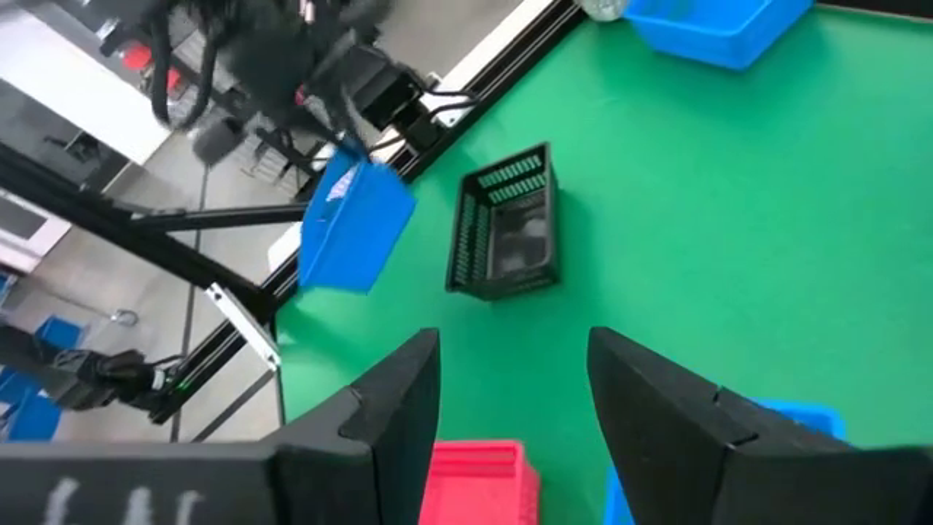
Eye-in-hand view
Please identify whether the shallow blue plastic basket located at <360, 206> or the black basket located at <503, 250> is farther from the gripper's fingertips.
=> The black basket.
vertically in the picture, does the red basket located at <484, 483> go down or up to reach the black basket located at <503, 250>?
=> Up.
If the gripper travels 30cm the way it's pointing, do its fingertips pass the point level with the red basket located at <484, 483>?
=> Yes.
